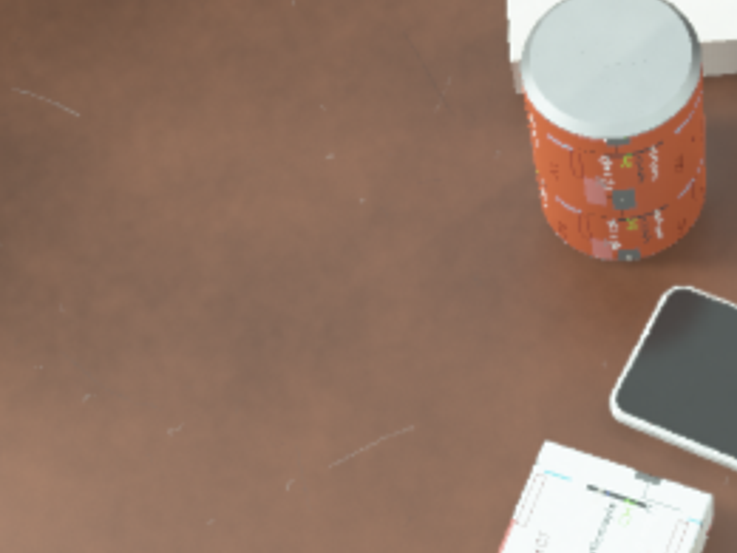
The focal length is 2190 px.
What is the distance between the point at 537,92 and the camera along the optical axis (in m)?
0.89

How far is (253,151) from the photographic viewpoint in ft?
3.36

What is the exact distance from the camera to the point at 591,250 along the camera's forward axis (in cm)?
96.1

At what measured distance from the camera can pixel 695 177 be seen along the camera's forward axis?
3.071 ft

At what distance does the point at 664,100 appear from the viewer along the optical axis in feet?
2.87

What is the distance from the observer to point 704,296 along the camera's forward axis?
943 millimetres

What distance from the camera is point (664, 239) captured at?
95.4 cm
